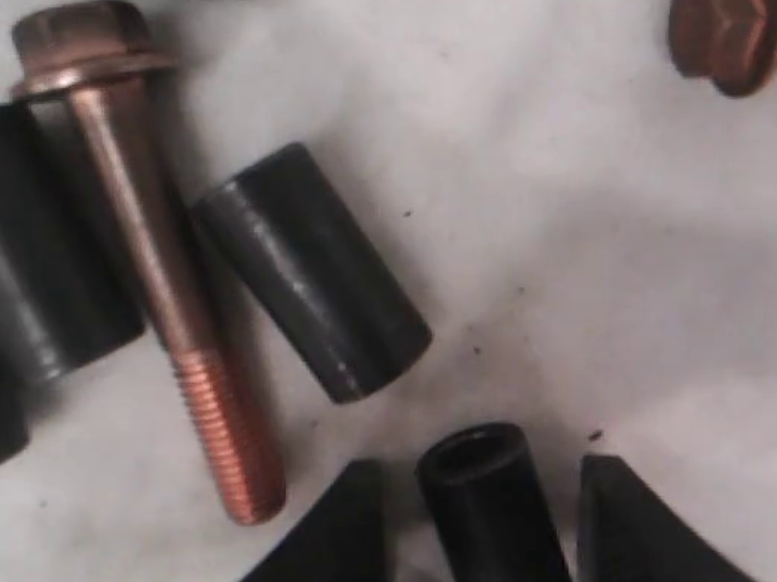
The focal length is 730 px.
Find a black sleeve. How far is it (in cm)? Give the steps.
Pixel: (499, 567)
Endpoints: (450, 567), (554, 527)
Size in pixels = √((554 − 450)² + (567 − 527)²) = 111 px
Real size ≈ 1.8 cm
Depth = focal length × real size / size in pixels = 730 × 1.8 / 111 = 11.8 cm
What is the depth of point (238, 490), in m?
0.113
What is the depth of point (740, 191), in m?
0.122
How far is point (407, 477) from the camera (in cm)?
12.4
